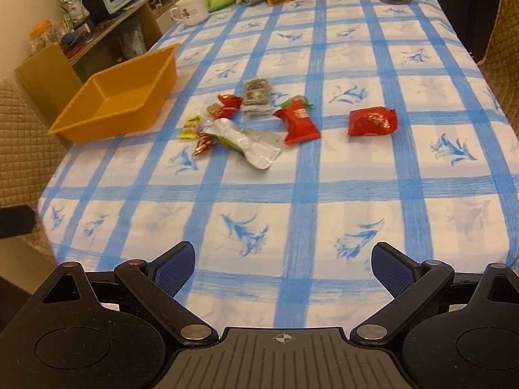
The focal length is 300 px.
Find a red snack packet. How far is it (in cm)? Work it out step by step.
Location: (300, 129)
Endpoints: (286, 106), (303, 140)
Size in the image = √((303 − 286)² + (140 − 106)²) = 38 px
Actual size ≈ 5.1 cm
Distance = focal length × actual size / size in the image = 300 × 5.1 / 38 = 40.3 cm
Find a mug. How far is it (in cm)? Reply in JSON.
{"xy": [189, 11], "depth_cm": 75.7}
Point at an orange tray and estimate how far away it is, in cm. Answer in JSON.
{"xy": [122, 98], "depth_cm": 59.8}
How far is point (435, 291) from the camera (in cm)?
7.0
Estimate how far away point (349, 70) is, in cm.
46.6
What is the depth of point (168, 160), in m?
0.42
